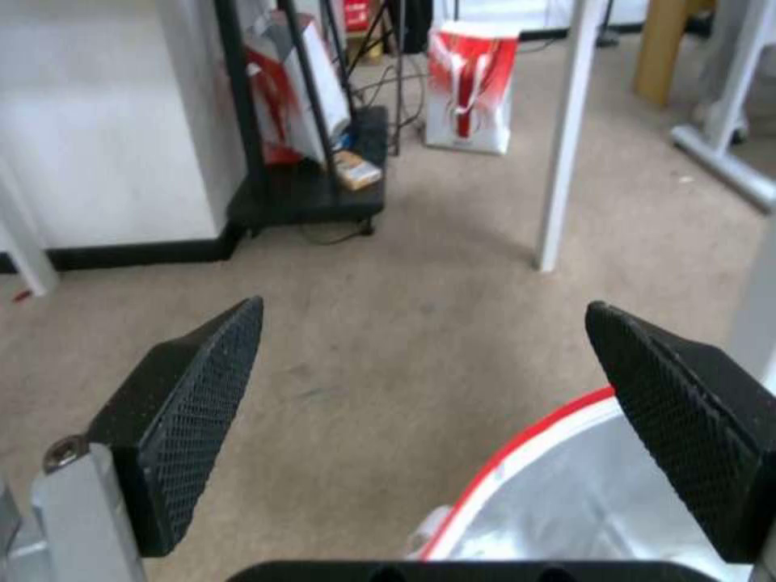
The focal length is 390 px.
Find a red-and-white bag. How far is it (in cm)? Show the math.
Position in the image: (470, 53)
Edge pixels: (428, 81), (511, 89)
Size in the image = sqrt((511 - 428)**2 + (89 - 81)**2) = 83 px
Real size ~ 26.7 cm
Depth = focal length * real size / size in the image = 390 * 26.7 / 83 = 125.5 cm
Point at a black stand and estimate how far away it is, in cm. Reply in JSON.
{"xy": [303, 192], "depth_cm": 104.6}
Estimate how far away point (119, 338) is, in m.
0.807
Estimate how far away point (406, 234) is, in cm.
102.3
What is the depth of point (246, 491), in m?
0.568
